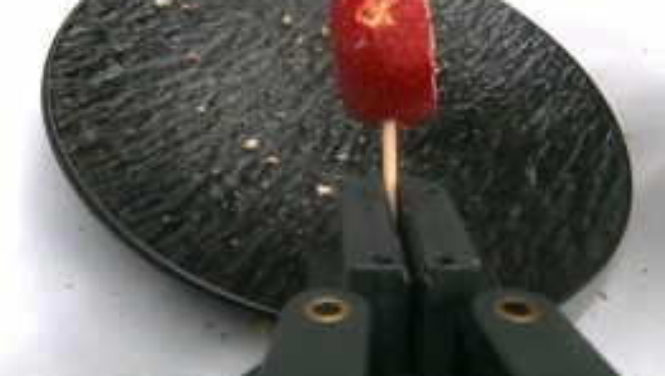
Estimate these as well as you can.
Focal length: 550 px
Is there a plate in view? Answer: Yes
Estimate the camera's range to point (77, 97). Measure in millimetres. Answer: It's 170 millimeters away.
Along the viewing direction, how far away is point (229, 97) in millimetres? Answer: That's 200 millimeters.
